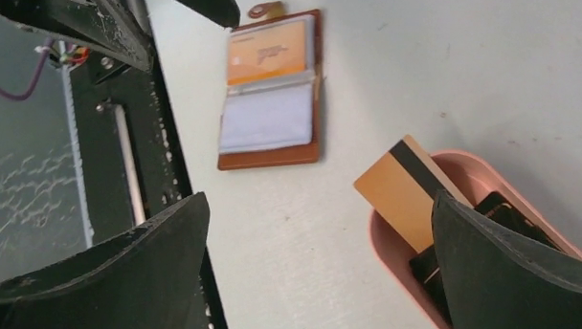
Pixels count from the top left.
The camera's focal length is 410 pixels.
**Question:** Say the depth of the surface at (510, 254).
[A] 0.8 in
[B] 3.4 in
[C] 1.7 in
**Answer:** B

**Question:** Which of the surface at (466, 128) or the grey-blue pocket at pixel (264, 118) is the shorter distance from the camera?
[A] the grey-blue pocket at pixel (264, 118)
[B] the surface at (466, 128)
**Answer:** B

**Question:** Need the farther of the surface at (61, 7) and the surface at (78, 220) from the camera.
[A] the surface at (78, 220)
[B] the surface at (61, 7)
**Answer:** A

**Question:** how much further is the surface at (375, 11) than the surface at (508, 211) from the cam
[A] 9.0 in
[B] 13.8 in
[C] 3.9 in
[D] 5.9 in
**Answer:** C

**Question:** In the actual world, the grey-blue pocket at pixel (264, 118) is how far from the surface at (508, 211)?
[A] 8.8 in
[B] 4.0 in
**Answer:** A

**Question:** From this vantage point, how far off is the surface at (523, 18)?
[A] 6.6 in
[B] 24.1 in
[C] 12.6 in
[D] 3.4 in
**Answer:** C

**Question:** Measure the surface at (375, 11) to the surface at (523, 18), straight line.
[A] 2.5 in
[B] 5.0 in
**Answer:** B

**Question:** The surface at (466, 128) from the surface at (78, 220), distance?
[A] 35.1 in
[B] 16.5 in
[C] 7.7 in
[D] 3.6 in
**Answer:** B

